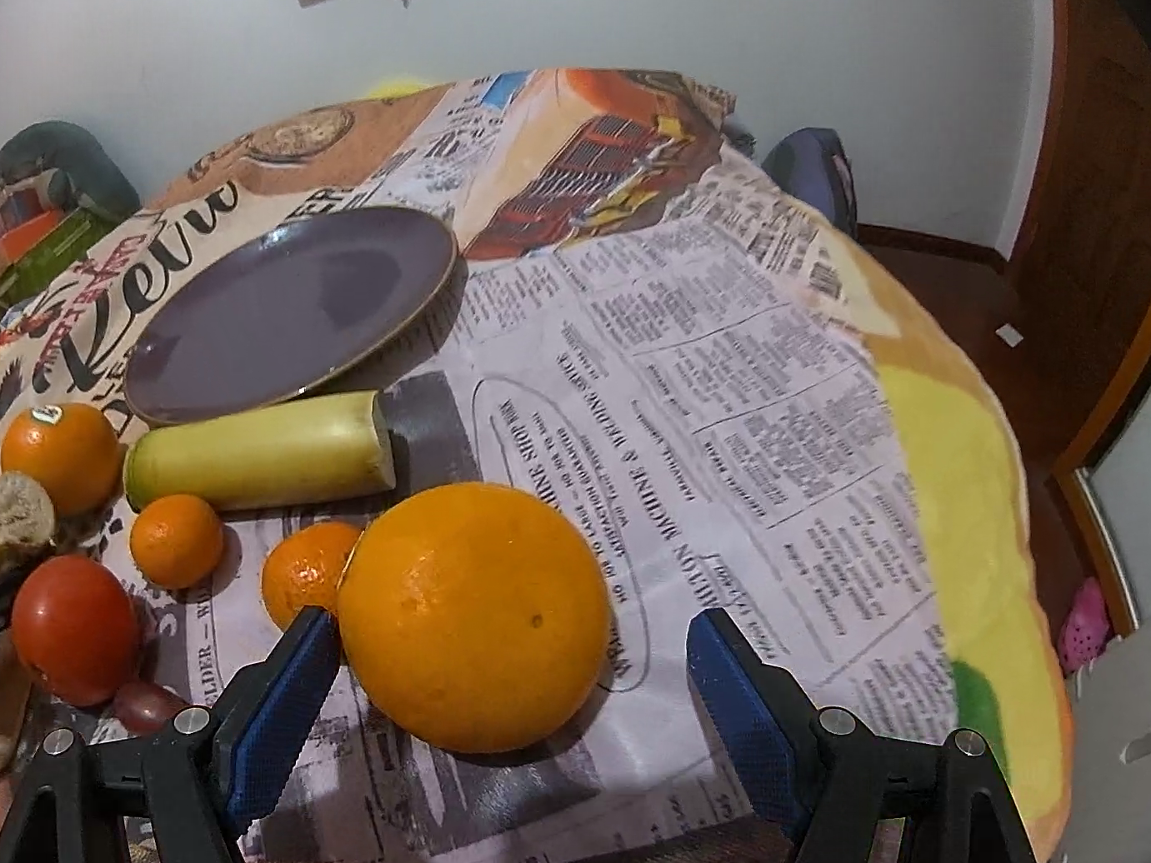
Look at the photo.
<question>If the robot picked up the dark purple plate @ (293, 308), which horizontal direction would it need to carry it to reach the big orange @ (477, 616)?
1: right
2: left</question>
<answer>1: right</answer>
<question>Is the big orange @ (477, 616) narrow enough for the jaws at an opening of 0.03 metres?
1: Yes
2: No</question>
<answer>2: No</answer>
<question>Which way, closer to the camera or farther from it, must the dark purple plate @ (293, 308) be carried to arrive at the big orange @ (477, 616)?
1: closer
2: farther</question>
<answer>1: closer</answer>
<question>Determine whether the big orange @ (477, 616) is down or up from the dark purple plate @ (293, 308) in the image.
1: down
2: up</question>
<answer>1: down</answer>
